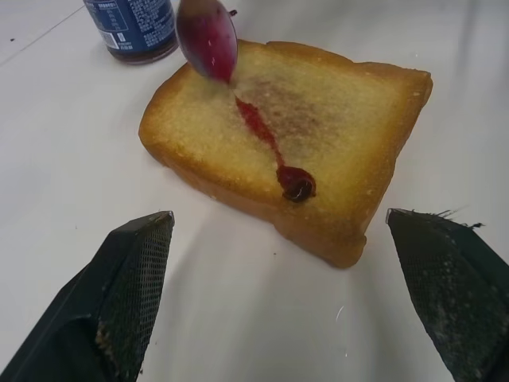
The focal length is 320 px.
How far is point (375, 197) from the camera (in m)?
0.131
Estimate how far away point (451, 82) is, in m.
0.186
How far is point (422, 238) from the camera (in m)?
0.081
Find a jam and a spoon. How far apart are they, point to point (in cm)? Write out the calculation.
Jam: pixel (297, 183), depth ≈ 13.2 cm
Spoon: pixel (205, 31), depth ≈ 14.1 cm
Offset in the image plane ≈ 8.0 cm
Depth offset = 14.1 - 13.2 = 0.9 cm
Straight-line distance = √(offset in the image plane² + depth offset²) = √(8.0² + 0.9²) = 8.1 cm
